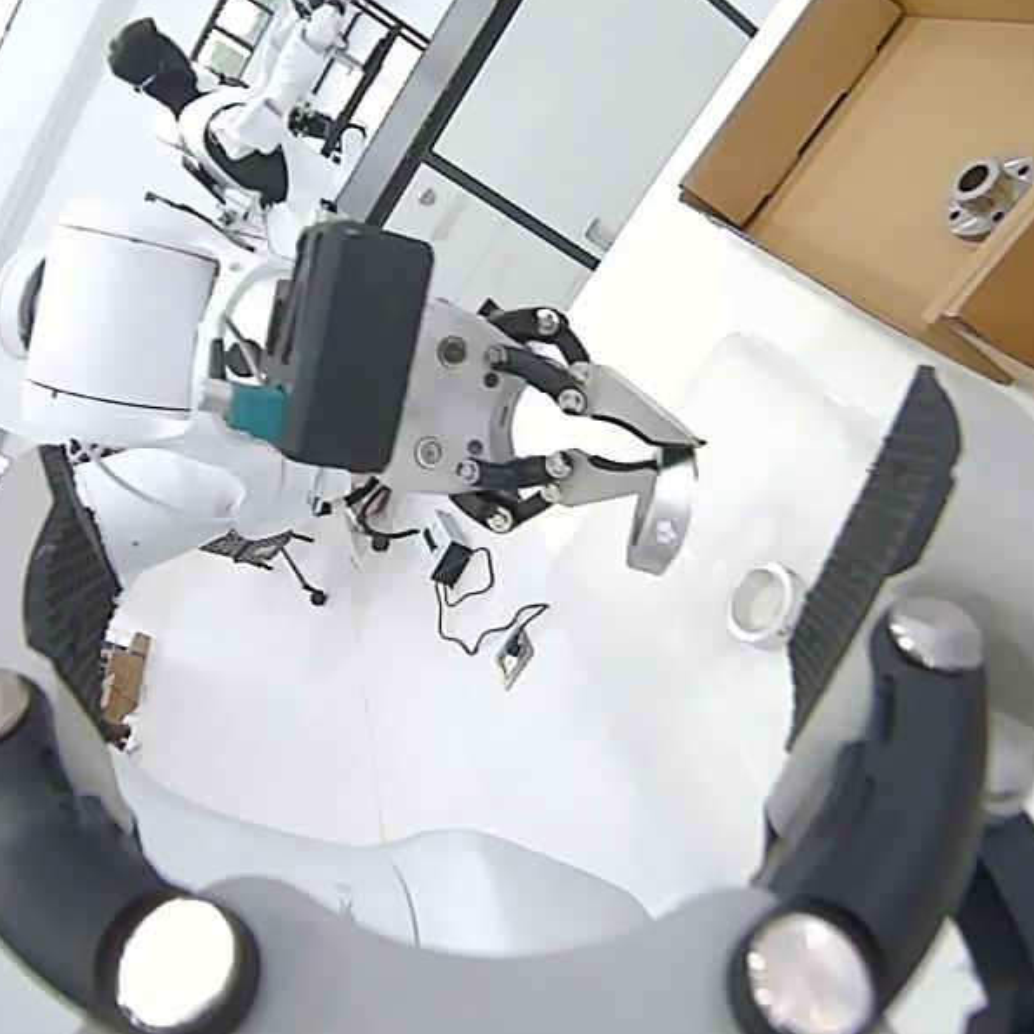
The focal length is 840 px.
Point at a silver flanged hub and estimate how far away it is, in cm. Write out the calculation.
Pixel: (982, 195)
Endpoints: (951, 230), (1014, 155)
Size in pixels = sqrt((1014 - 951)^2 + (230 - 155)^2) = 98 px
Real size ≈ 5.3 cm
Depth = focal length * real size / size in pixels = 840 * 5.3 / 98 = 45.4 cm
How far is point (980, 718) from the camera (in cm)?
6.9
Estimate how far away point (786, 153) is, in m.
0.654
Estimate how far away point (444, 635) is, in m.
2.331
